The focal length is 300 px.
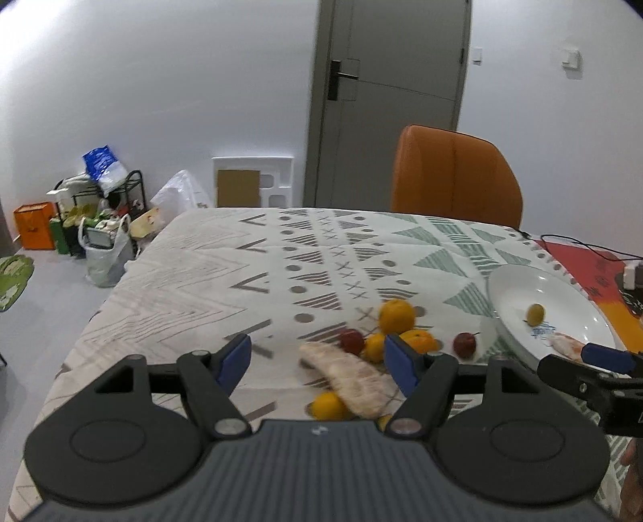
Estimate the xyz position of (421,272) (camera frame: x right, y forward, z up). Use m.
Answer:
(0.135, 0.376, -0.005)

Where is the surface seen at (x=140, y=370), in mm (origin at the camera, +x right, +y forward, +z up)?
(-56, 77, -32)

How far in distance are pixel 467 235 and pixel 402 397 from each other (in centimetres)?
37.4

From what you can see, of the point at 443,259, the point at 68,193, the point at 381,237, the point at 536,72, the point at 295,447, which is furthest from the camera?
the point at 68,193

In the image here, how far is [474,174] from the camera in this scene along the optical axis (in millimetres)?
779

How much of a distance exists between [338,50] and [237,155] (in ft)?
2.70

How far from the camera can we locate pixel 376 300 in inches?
12.36

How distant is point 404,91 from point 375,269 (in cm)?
151.5

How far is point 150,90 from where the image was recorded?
1273mm

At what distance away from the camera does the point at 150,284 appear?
12.20 inches

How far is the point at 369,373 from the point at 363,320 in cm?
7.5

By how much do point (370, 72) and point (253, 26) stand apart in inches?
27.22

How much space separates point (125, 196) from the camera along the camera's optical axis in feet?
4.58

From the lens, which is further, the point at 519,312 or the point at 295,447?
the point at 519,312

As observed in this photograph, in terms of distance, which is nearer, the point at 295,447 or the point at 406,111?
the point at 295,447

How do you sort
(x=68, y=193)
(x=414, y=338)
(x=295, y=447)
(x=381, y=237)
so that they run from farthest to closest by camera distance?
(x=68, y=193), (x=381, y=237), (x=414, y=338), (x=295, y=447)

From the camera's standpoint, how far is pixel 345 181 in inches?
67.14

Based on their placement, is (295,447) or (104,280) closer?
(295,447)

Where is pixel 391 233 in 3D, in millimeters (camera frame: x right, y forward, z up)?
(115, 464, 56)

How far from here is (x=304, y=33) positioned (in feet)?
3.99

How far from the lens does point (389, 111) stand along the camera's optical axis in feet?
4.89

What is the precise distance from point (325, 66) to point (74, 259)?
1967mm

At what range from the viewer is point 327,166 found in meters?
1.65
